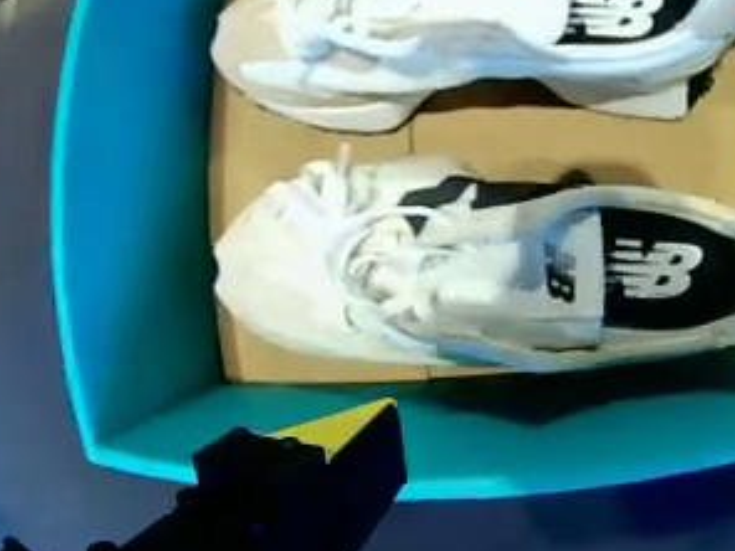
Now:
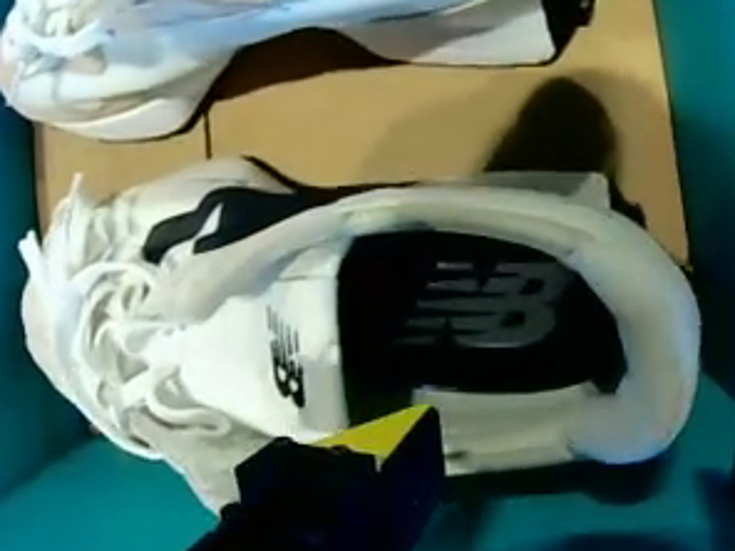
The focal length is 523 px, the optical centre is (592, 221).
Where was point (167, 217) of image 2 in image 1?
[414, 188]
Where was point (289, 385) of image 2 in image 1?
[561, 289]
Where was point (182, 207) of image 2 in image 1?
[423, 183]
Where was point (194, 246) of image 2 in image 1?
[470, 205]
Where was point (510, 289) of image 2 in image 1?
[662, 260]
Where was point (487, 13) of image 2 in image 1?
[657, 84]
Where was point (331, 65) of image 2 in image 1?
[525, 101]
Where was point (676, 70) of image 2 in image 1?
out of view
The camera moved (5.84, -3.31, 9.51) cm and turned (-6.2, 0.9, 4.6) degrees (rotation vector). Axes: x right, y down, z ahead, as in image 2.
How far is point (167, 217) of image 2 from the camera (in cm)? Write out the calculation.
Match in image 1: (414, 188)
Lens distortion: too large to triangulate
Estimated depth ≈ 13.7 cm
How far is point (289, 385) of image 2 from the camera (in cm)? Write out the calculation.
Match in image 1: (561, 289)
Lens distortion: too large to triangulate
Estimated depth ≈ 10.6 cm
